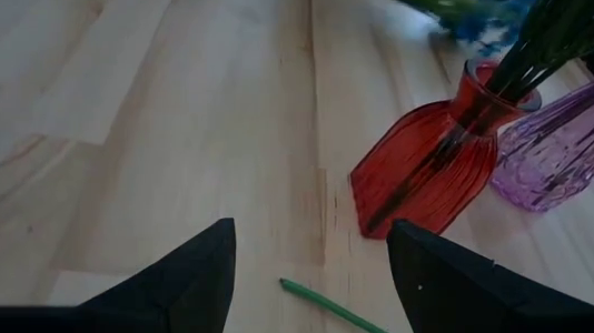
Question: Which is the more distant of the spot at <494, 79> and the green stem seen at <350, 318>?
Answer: green stem seen at <350, 318>

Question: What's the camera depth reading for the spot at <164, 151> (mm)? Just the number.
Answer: 225

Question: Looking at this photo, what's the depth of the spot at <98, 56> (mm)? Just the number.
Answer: 260

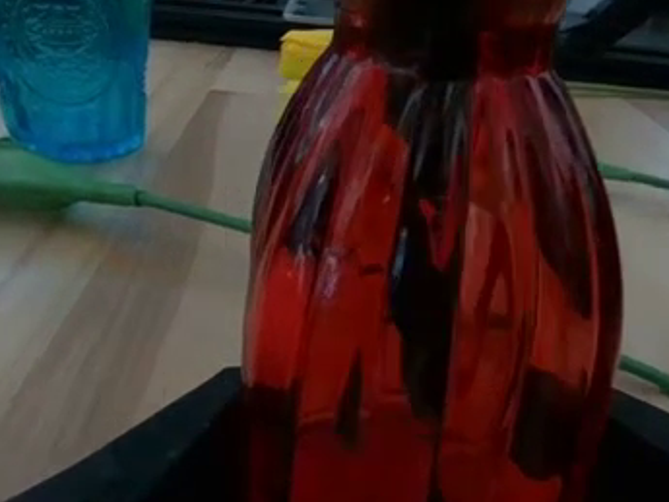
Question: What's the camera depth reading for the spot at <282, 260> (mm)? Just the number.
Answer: 70

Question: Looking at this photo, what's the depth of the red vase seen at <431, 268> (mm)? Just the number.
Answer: 64

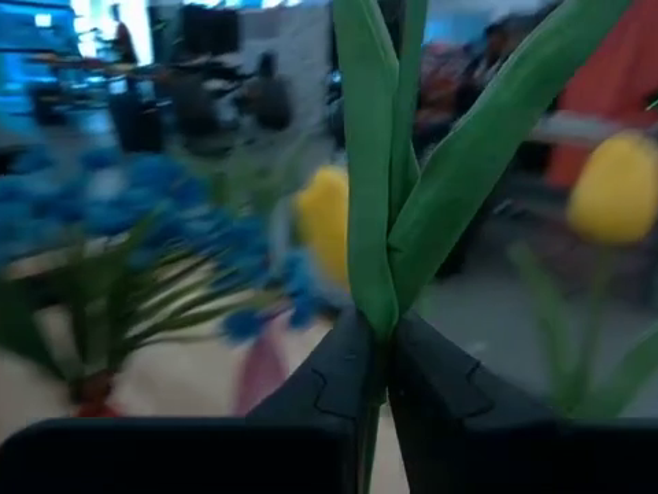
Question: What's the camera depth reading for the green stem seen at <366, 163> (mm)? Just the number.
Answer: 100

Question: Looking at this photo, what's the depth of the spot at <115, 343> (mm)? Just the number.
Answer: 322

